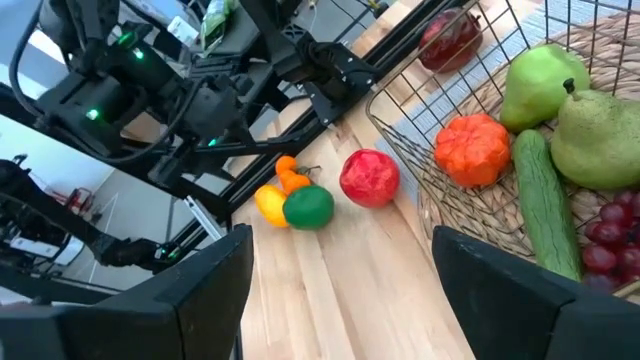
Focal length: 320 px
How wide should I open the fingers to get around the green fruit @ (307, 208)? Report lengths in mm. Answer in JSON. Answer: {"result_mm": 79}
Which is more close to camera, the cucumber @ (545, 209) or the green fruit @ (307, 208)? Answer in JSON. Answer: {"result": "cucumber"}
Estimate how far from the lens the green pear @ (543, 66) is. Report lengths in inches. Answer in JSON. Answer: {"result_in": 12.3}
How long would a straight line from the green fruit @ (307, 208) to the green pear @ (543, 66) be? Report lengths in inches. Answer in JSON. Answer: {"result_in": 13.2}
